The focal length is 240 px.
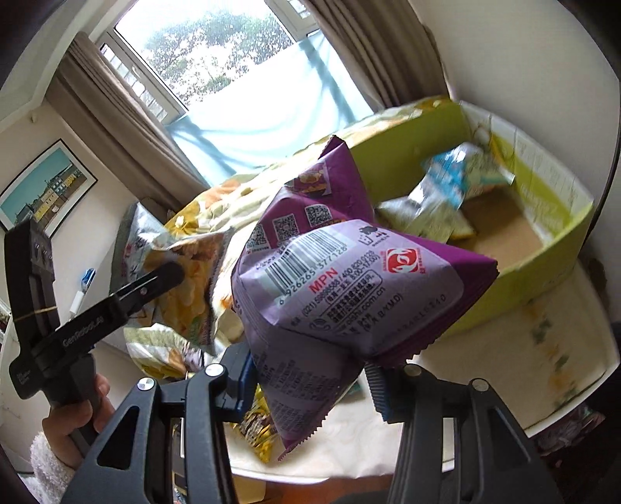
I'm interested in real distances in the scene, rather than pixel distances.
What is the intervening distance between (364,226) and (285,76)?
60.16 inches

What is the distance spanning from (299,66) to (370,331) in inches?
61.50

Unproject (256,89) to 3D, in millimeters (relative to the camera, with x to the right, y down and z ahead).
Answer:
(-340, -1070, 1152)

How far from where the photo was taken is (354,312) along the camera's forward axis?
0.216 feet

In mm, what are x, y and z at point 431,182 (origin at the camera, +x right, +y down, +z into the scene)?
(159, -108, 277)

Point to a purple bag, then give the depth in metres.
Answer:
(349, 294), 0.066 metres

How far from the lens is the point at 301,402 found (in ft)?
0.256

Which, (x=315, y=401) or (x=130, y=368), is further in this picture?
(x=130, y=368)

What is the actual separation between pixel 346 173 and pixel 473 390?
0.343 ft

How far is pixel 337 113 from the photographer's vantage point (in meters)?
1.295

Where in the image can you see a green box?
(543,271)

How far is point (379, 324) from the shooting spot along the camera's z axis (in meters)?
0.065

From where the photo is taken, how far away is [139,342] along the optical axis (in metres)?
0.811

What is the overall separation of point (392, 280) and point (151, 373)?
1198 millimetres

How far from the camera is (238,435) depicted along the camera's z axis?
0.925 ft

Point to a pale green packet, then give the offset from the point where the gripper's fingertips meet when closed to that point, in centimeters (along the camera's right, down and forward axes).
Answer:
[422,216], offset (13.5, -9.3, 13.7)

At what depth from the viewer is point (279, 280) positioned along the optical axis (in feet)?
0.250

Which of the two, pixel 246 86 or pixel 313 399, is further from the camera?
pixel 246 86

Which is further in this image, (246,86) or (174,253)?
(246,86)

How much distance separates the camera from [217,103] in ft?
3.865

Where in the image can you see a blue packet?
[450, 182]
